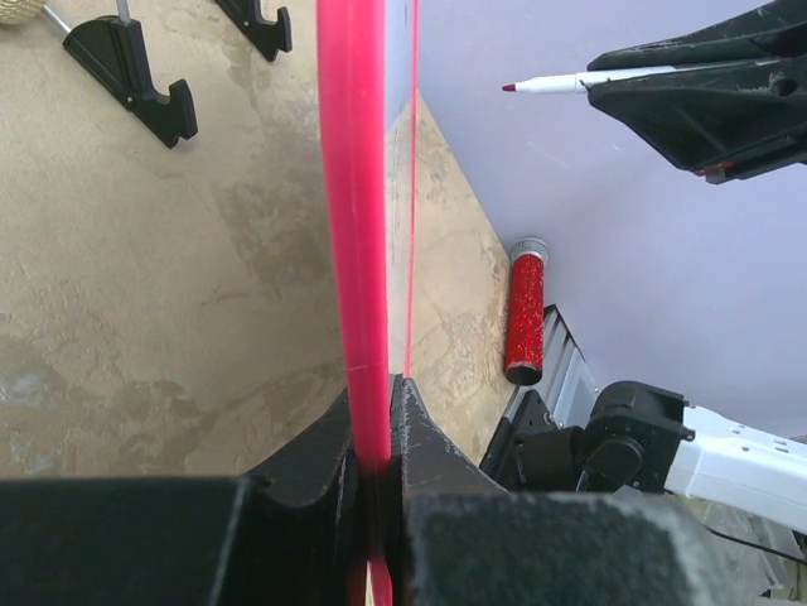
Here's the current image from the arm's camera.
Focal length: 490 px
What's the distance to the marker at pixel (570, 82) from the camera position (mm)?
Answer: The marker at pixel (570, 82) sits about 243 millimeters away.
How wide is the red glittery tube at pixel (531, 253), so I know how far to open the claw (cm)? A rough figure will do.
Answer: About 4 centimeters, judging by the image.
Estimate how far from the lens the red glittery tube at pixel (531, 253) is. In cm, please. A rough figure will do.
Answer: Roughly 65 centimeters.
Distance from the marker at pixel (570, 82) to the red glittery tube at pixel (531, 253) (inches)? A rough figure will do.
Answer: I'd say 16 inches.
